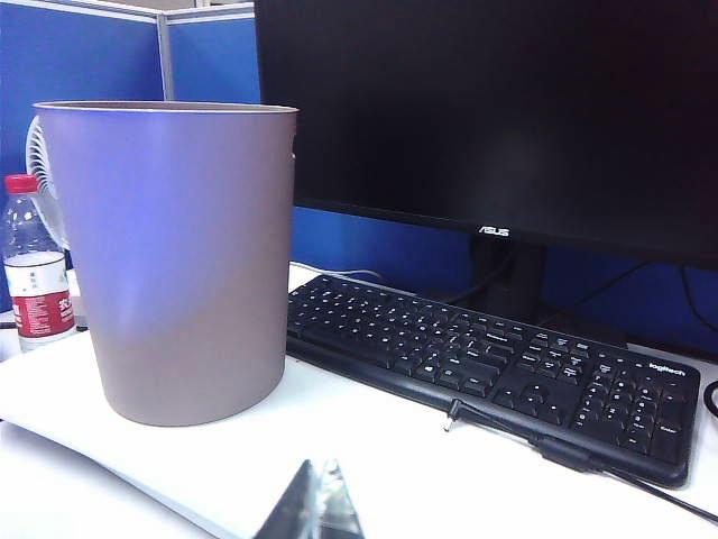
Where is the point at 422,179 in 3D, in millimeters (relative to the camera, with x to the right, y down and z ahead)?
(60, -94, 538)

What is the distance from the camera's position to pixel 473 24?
461mm

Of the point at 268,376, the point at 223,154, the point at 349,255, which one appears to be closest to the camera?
the point at 223,154

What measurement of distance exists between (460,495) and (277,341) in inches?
8.07

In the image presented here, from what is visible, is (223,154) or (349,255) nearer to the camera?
(223,154)

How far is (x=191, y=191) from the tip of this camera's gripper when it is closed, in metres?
0.298

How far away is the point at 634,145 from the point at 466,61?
166 millimetres

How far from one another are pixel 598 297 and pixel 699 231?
199mm

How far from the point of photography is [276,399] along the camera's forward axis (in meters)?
0.470

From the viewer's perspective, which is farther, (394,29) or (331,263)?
(331,263)

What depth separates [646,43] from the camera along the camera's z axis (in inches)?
15.66

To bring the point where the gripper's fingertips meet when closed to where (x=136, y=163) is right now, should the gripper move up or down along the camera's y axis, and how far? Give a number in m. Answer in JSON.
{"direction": "up", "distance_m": 0.106}

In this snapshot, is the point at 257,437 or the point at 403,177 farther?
the point at 403,177

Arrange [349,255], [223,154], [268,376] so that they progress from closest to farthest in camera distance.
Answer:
[223,154] < [268,376] < [349,255]

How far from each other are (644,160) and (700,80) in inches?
2.71

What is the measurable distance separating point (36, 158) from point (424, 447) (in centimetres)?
67.0

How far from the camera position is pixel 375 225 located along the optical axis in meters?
0.749

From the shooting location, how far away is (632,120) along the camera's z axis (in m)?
0.420

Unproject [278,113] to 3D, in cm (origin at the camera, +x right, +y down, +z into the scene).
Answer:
(-6.4, -11.3, 37.6)

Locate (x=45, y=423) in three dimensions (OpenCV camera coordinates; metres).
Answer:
(-0.267, 0.130, 0.426)

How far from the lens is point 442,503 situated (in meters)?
0.357

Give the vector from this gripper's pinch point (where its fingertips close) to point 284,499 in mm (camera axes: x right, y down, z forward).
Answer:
(-48, 124, 262)

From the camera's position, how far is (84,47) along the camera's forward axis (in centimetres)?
79.3

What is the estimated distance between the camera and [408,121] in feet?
1.727

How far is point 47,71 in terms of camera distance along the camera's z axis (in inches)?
29.78

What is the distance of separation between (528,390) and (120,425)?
35.0 centimetres

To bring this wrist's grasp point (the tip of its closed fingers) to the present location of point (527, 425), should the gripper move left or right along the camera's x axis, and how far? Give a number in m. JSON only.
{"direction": "right", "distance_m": 0.141}
